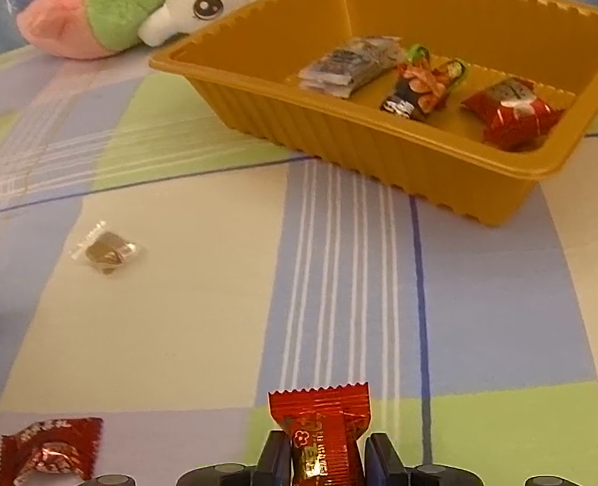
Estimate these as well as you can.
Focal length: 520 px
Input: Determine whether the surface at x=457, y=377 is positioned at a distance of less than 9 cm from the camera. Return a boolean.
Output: false
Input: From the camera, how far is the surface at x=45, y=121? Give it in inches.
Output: Looks like 18.7 in.
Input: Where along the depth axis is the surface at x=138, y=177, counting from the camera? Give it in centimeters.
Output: It's roughly 36.4 cm from the lens.
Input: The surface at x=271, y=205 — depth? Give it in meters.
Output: Its depth is about 0.314 m.
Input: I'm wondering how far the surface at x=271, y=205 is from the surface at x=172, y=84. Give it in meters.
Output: My estimate is 0.217 m.
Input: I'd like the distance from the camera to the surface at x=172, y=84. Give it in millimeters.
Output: The surface at x=172, y=84 sits about 462 mm away.
